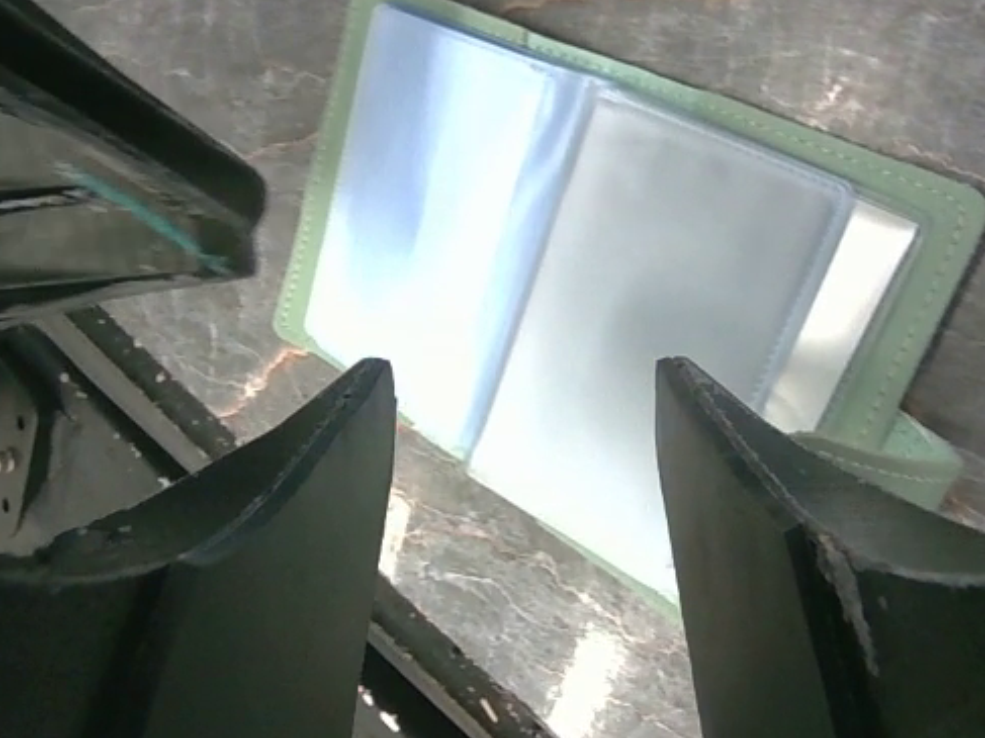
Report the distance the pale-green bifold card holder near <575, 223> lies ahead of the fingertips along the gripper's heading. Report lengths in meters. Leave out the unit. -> 0.048
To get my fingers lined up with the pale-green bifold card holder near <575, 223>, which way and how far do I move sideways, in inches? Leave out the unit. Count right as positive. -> 0.4
